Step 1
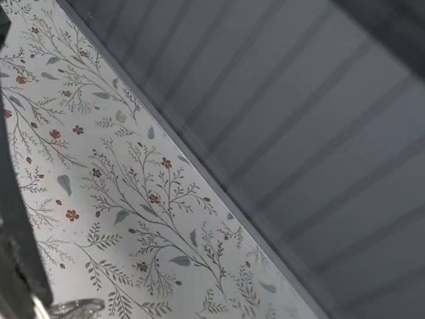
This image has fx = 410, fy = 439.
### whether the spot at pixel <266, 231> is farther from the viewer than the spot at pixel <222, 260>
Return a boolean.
true

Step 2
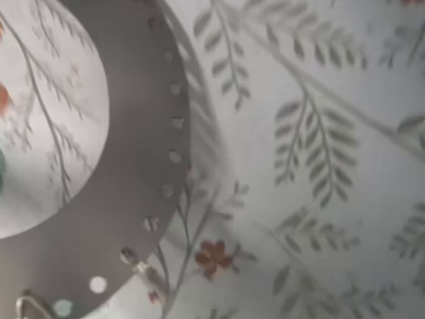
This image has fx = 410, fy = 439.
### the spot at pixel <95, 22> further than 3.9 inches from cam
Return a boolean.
true

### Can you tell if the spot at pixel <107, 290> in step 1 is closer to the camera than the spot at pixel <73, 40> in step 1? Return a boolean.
true

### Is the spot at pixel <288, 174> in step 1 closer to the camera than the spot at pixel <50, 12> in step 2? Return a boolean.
false

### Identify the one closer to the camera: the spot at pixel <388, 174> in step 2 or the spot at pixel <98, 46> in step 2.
the spot at pixel <98, 46> in step 2

